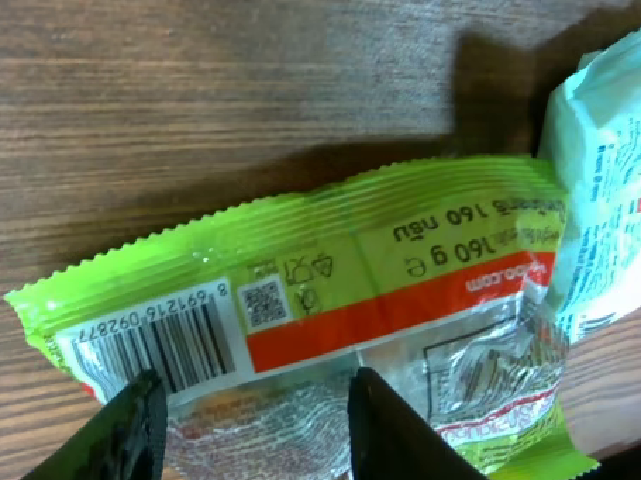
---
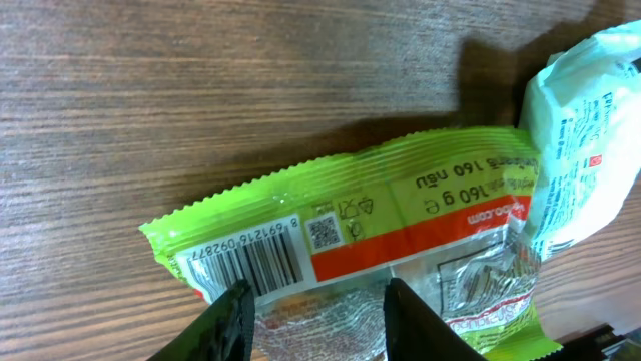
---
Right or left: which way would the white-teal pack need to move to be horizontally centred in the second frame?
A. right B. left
B
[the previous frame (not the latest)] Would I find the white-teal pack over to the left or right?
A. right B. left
A
